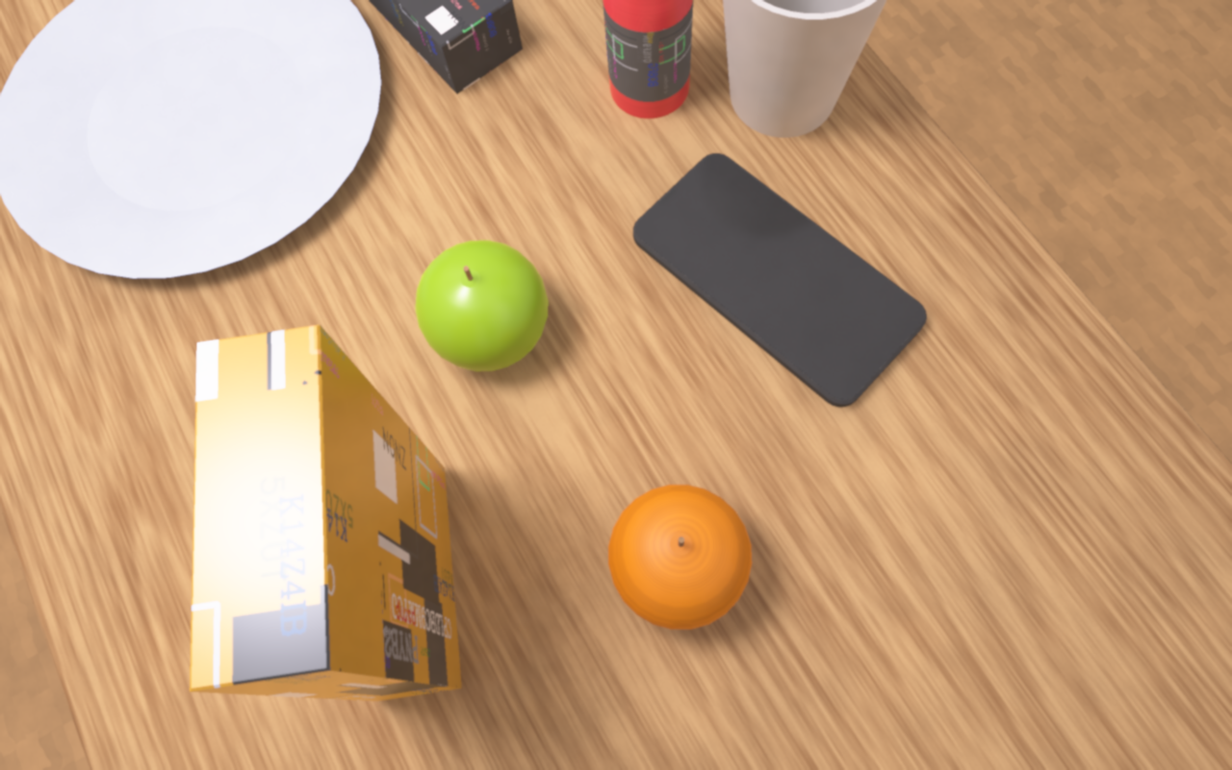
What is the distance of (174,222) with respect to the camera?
491mm

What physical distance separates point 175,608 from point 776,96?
0.385m

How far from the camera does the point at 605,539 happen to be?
42.9 cm

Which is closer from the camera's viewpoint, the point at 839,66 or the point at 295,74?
the point at 839,66

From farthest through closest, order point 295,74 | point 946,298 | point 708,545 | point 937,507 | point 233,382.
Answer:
point 295,74, point 946,298, point 937,507, point 708,545, point 233,382

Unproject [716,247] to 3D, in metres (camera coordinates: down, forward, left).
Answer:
(-0.071, 0.470, -0.052)

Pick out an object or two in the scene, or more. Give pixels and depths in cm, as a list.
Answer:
- phone (780, 278): 46.2 cm

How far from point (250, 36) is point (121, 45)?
2.99 inches

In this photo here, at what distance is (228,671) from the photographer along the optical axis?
0.808 ft

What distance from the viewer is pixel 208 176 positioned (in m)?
0.504

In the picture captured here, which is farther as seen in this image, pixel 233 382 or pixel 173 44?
pixel 173 44

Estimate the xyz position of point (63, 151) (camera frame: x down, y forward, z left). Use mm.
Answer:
(-131, 509, 311)

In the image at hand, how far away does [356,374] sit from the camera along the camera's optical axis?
314 millimetres

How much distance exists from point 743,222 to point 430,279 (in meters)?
0.166

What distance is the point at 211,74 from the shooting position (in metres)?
0.529

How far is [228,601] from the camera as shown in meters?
0.253

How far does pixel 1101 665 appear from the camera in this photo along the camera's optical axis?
399mm

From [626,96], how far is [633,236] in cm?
8.2
